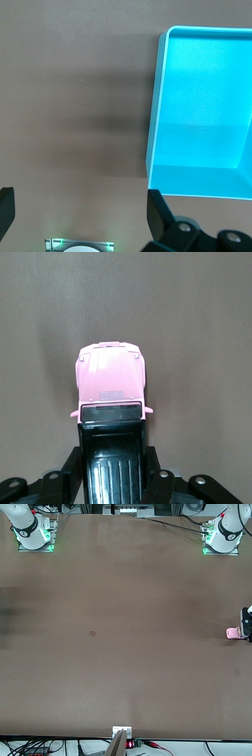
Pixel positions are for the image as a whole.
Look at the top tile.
how far till the fingertips are even with the bin located at x=161, y=170
Use metres. 0.344 metres or so.
need to line the fingers up with the bin located at x=161, y=170, which way, left or right? Right, no doubt.
